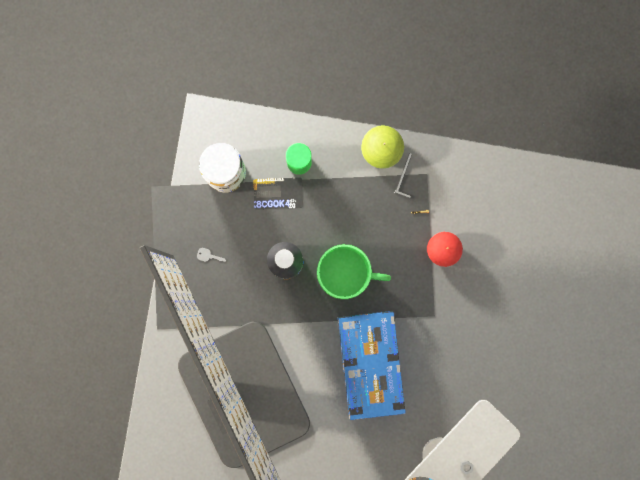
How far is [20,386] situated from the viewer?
2.686 meters

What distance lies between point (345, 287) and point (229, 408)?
43.9 cm

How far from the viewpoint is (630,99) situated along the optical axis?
8.997 ft

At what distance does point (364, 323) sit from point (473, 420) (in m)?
0.254

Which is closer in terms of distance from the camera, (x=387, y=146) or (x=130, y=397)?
(x=387, y=146)

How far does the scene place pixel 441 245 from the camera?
189.7cm

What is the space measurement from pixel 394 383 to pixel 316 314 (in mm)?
188

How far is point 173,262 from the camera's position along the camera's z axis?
5.799 feet

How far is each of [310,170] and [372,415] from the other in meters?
0.444

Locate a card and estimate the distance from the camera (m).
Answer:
(278, 193), 1.955 m

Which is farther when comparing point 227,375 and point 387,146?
point 387,146

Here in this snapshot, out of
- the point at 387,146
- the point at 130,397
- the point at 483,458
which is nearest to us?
the point at 483,458

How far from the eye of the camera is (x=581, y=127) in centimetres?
273.7

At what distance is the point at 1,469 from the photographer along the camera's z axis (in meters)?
2.674

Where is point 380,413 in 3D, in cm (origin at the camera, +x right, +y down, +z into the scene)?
(10.3, 29.5, 187.1)

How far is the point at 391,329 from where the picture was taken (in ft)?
6.166

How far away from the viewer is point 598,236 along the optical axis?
1958 millimetres

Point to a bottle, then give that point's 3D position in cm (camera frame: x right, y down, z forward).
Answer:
(285, 260), at (-5.6, 3.3, 179.0)

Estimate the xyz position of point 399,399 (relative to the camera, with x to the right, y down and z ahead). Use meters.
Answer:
(0.135, 0.271, 1.872)
